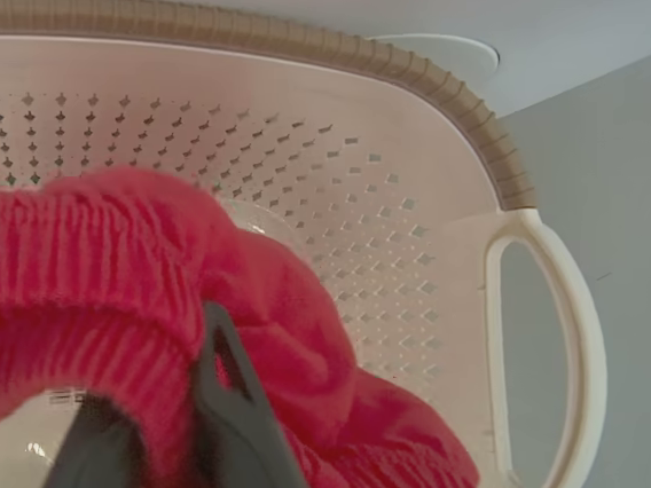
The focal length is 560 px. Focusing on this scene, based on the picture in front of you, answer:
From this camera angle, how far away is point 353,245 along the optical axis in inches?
9.40

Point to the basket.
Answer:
[57,13]

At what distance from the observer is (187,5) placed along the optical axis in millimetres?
158

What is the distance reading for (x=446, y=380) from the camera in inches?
8.43

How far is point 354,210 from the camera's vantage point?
23.6 centimetres

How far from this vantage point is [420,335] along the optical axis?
0.222m

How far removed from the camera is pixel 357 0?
176 mm
